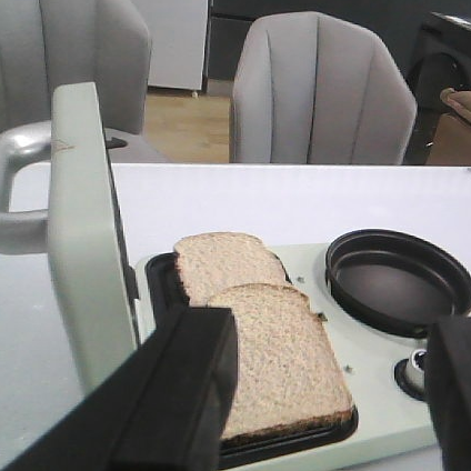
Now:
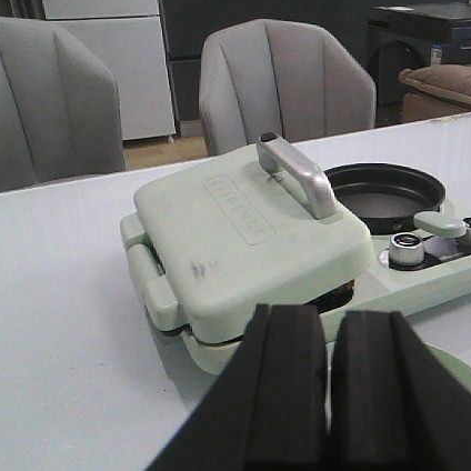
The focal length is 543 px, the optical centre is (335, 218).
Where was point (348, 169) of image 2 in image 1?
[373, 233]
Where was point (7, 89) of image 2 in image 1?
[37, 23]
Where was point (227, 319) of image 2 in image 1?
hidden
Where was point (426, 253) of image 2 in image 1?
hidden
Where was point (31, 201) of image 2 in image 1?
[32, 182]
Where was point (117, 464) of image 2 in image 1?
out of view
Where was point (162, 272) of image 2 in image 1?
hidden
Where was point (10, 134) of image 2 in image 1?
[31, 71]
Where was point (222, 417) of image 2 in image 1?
on the gripper
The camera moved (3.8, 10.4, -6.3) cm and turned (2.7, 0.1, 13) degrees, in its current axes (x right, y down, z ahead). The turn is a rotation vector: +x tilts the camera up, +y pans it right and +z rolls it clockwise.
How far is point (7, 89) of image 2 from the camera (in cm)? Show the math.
Same point in image 1: (37, 23)
Lens distortion: small
With the camera's turn undone = (37, 23) rotated by (-2.7, -0.1, -13) degrees = (7, 122)
Parallax in y = 122 − 89 = 33 px
Pixels from centre = 122 − 218 = -96 px
Depth = (focal length × move down − pixels from centre × move ahead) / parallax = (543 × 10.4 − (-96) × (-6.3)) / 33 = (5647.2 − 604.8) / 33 = 5042.4 / 33 = 152.8 cm
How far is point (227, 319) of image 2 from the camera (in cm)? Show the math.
Same point in image 1: hidden, so can't triangulate
Depth by eye ≈ 41.7 cm
